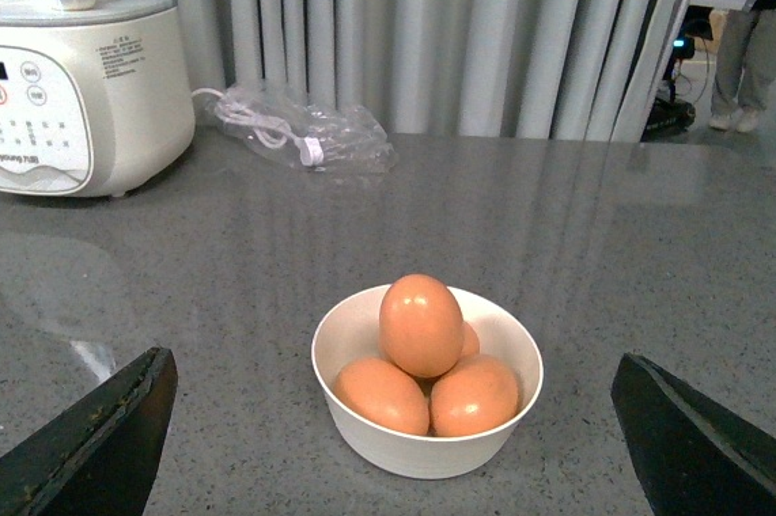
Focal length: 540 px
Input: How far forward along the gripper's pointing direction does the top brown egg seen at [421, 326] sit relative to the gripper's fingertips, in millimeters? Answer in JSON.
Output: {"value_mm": 131}
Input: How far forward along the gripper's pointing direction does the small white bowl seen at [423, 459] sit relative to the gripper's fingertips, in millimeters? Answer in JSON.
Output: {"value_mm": 92}
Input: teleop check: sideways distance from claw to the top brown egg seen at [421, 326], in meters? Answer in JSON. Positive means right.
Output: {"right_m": 0.030}
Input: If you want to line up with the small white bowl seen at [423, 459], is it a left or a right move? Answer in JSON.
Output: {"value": "right"}
